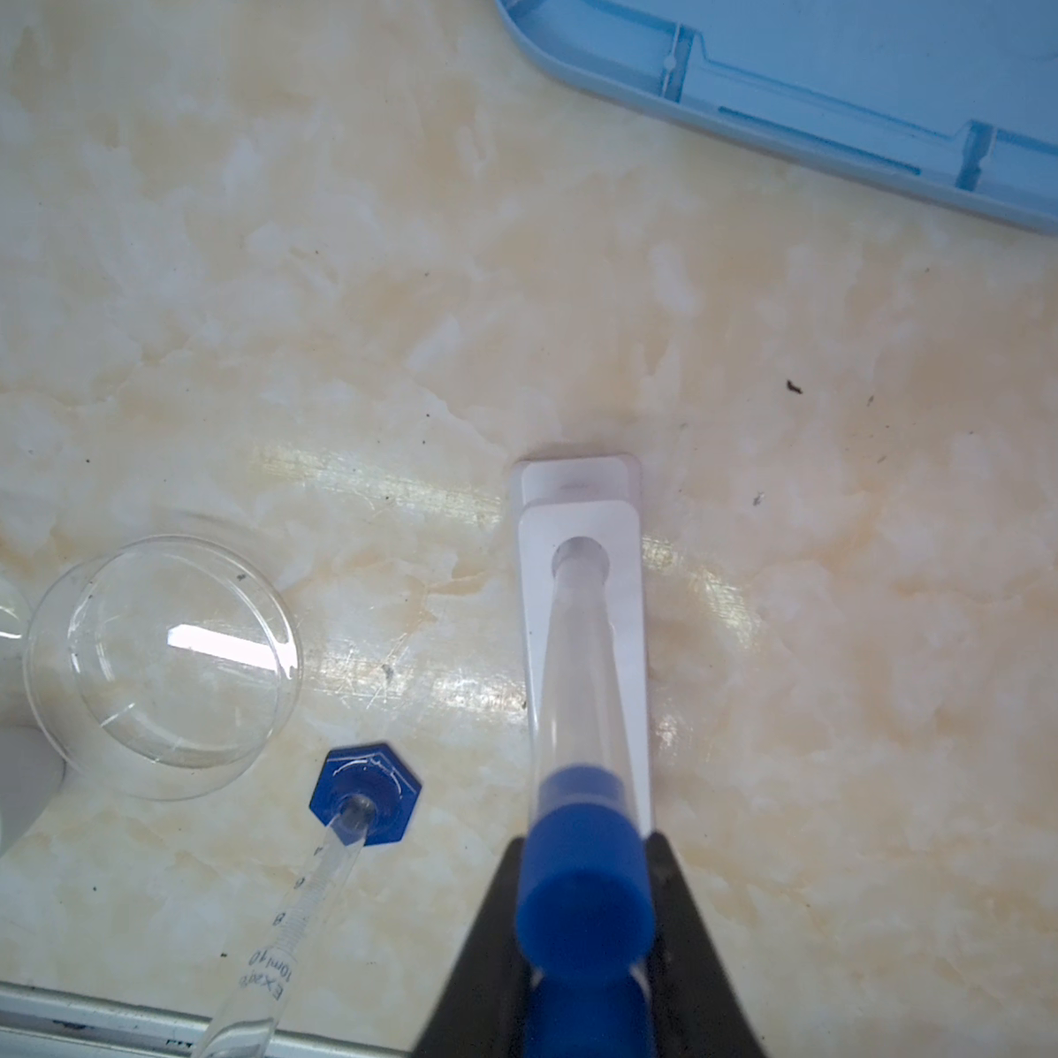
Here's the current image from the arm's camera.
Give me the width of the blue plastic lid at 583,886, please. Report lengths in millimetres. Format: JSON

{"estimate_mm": 14}

